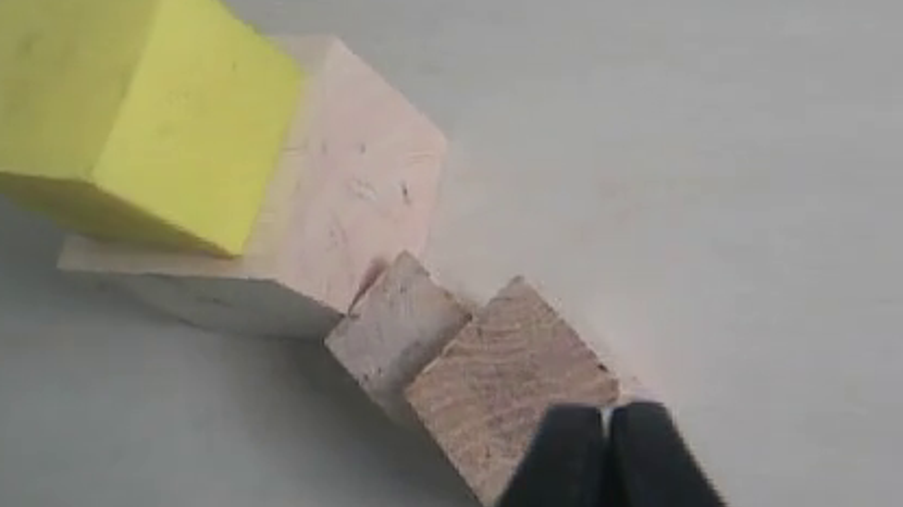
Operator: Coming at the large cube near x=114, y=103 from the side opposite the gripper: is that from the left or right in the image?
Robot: Left
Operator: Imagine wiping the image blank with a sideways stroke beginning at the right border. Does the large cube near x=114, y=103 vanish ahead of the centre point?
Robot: No
